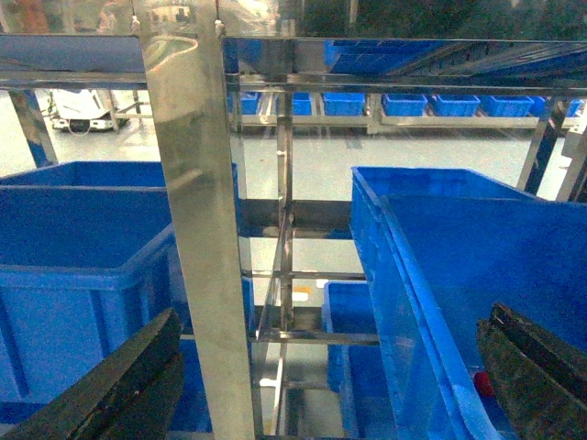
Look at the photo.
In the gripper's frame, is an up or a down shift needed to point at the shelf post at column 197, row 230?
Go down.

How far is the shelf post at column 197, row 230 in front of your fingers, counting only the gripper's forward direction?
About 0.108 m along the axis.

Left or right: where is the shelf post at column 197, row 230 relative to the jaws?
Left for the shelf post at column 197, row 230.

